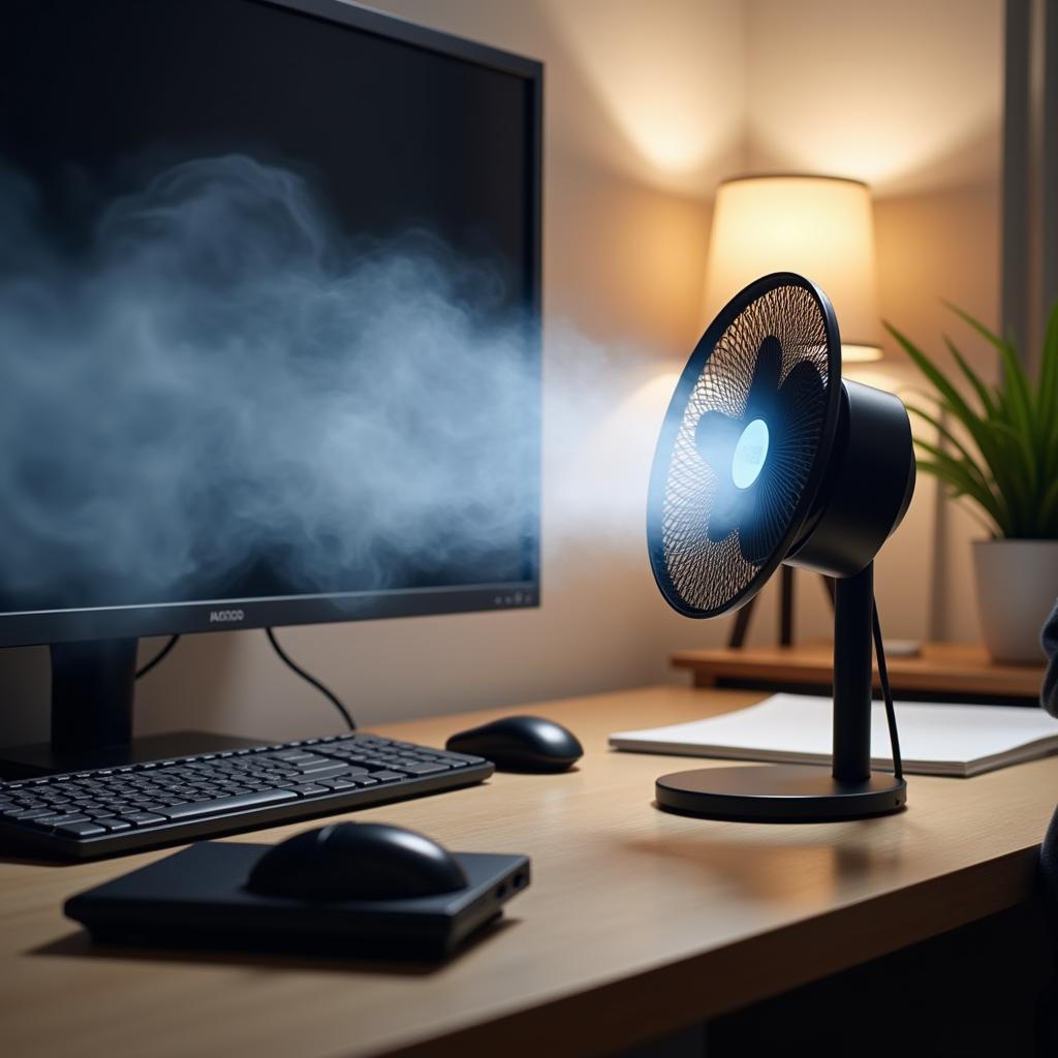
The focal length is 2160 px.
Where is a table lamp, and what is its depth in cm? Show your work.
Pixel: (803, 248)
Edges: (787, 645), (800, 175)
Size in the image = √((800 − 787)² + (645 − 175)²) = 470 px
True size ≈ 47.6 cm
Distance = focal length × true size / size in the image = 2160 × 47.6 / 470 = 218.8 cm
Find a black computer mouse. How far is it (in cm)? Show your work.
Pixel: (356, 866)
Edges: (255, 866), (458, 864)
Size in the image = √((458 − 255)² + (866 − 864)²) = 203 px
True size ≈ 10.2 cm
Distance = focal length × true size / size in the image = 2160 × 10.2 / 203 = 108.5 cm
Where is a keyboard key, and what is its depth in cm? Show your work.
Pixel: (227, 804)
Edges: (165, 813), (293, 794)
Size in the image = √((293 − 165)² + (813 − 794)²) = 129 px
True size ≈ 7.8 cm
Distance = focal length × true size / size in the image = 2160 × 7.8 / 129 = 130.6 cm
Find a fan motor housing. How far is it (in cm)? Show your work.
Pixel: (861, 485)
Edges: (831, 576), (888, 394)
Size in the image = √((888 − 831)² + (576 − 394)²) = 191 px
True size ≈ 12.0 cm
Distance = focal length × true size / size in the image = 2160 × 12.0 / 191 = 135.7 cm
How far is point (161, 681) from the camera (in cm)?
169.5
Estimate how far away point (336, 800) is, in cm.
135.3
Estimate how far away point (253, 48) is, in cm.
149.9
